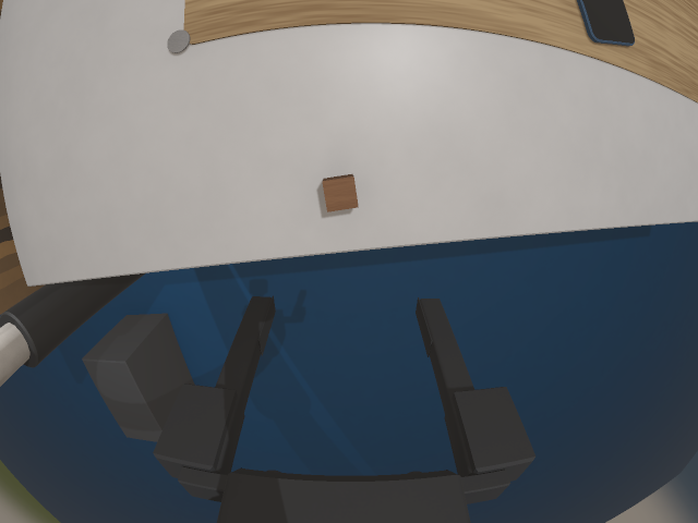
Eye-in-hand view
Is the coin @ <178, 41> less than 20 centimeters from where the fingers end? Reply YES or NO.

NO

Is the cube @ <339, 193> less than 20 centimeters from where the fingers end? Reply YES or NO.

YES

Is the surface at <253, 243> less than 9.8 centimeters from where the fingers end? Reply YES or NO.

NO

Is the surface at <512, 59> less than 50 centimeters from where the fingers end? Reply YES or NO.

YES

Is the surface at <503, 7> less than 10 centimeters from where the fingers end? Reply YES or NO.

NO

